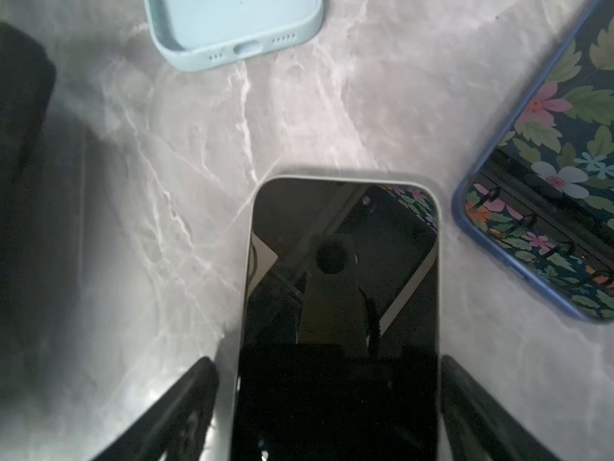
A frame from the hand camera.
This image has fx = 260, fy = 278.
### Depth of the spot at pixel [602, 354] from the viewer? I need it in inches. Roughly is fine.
4 inches or so.

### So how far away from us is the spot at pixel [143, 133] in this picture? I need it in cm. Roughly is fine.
The depth is 11 centimetres.

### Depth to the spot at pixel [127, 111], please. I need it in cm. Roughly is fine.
Its depth is about 11 centimetres.

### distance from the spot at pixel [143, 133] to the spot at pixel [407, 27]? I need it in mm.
Around 124 millimetres, point to point.

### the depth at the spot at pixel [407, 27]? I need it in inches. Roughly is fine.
About 4 inches from the camera.

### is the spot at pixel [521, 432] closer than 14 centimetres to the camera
yes

